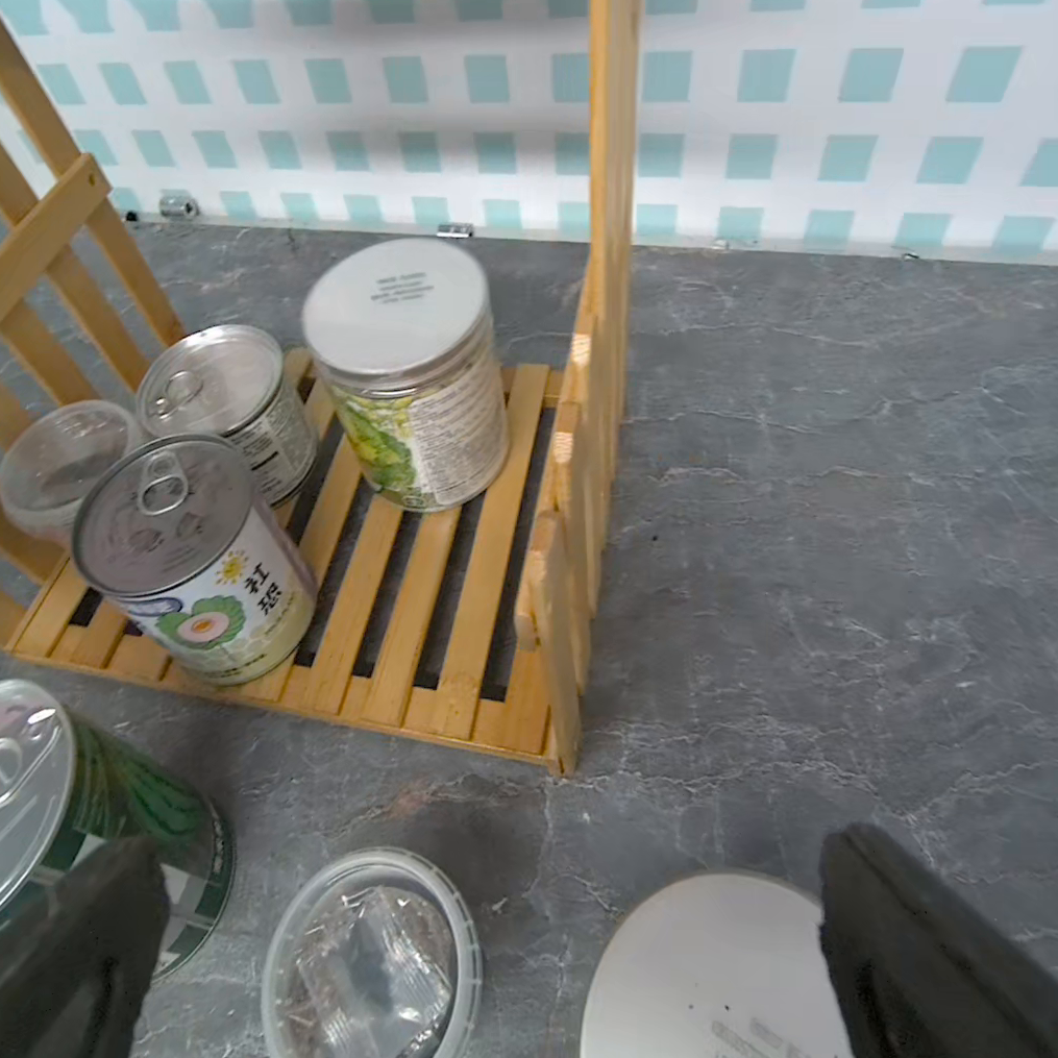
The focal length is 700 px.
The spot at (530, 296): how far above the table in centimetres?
about 0.0 centimetres

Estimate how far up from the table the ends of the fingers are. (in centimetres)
about 21.5 centimetres

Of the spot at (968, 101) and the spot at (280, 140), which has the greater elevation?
the spot at (968, 101)

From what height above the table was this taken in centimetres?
about 32.1 centimetres

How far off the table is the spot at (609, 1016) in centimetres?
about 10.0 centimetres

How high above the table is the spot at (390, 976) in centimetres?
about 6.1 centimetres

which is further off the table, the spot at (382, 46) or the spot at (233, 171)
the spot at (382, 46)

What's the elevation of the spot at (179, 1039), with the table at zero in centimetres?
about 0.0 centimetres

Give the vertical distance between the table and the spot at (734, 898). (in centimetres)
about 10.1 centimetres

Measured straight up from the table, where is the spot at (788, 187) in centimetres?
about 1.7 centimetres

